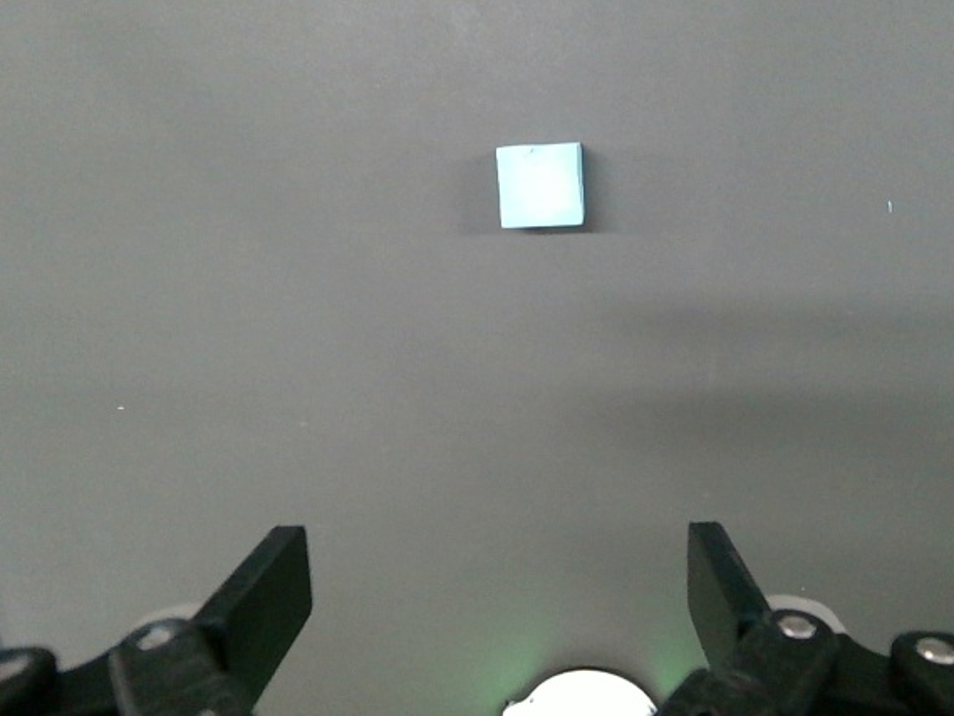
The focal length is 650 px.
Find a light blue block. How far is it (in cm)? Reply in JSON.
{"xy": [542, 186], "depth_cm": 49.1}
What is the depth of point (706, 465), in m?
0.59
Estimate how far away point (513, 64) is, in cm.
51.1
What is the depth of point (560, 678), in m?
0.67
